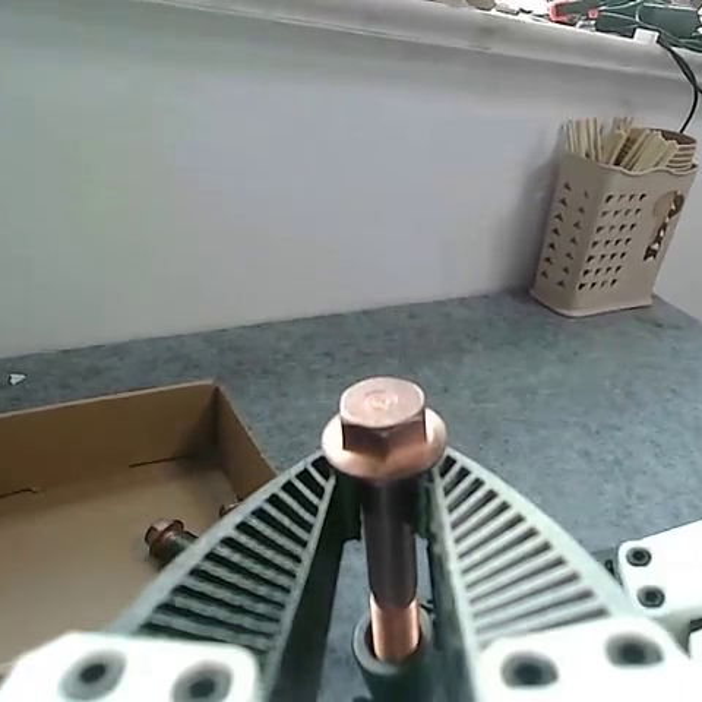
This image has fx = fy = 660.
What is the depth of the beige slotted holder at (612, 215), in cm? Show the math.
Real span ~ 15.2 cm
Edges: (594, 314), (627, 171)
Span in pixels = sqrt((627 - 594)**2 + (314 - 171)**2) = 147 px
Depth = focal length * real span / span in pixels = 660 * 15.2 / 147 = 68.2 cm
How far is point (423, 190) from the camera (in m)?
0.592
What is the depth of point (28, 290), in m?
0.453
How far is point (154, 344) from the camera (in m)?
0.510
